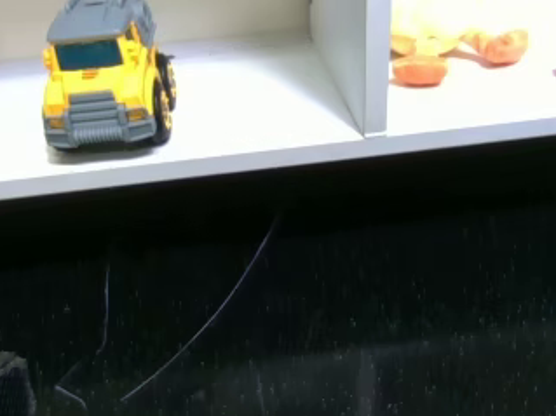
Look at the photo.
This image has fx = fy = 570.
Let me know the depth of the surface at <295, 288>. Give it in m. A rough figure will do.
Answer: 0.34 m.
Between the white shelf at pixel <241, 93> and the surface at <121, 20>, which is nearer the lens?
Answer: The surface at <121, 20>.
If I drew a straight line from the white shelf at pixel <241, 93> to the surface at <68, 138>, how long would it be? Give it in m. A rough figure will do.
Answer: 0.12 m.
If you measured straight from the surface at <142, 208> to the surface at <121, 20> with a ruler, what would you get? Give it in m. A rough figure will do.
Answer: 0.17 m.
